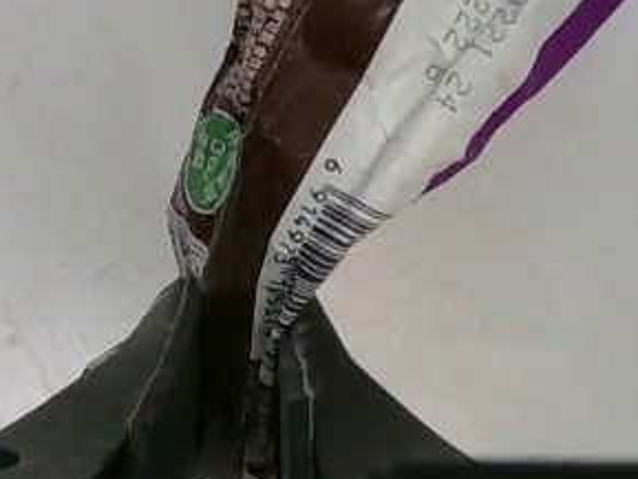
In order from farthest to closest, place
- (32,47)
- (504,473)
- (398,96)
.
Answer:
(32,47), (398,96), (504,473)

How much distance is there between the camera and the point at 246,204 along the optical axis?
4.42 inches

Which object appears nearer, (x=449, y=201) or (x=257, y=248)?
(x=257, y=248)

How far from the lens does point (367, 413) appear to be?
0.090 m

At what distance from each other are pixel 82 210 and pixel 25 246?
0.024m

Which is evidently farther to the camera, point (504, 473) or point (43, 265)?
point (43, 265)

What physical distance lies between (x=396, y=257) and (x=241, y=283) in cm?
20.0

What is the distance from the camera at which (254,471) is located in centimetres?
11.8

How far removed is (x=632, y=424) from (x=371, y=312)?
0.103 metres

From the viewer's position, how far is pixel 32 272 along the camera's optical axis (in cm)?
30.2

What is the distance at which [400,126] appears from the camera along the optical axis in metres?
0.108

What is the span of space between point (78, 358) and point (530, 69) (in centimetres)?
23.6

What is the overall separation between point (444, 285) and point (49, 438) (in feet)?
0.792

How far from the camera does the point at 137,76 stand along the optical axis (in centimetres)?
30.1

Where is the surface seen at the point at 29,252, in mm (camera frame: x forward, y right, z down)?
(302, -102, 5)

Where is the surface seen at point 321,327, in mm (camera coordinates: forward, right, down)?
(120, 0, 12)

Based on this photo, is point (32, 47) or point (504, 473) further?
point (32, 47)

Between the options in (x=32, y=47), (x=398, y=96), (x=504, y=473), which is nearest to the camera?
(x=504, y=473)

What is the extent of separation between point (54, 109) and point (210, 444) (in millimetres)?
213

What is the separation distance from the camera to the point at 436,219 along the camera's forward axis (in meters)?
0.310

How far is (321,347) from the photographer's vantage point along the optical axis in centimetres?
11.1

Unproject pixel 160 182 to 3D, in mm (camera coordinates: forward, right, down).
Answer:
(304, -56, -20)

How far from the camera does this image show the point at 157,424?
3.46 inches
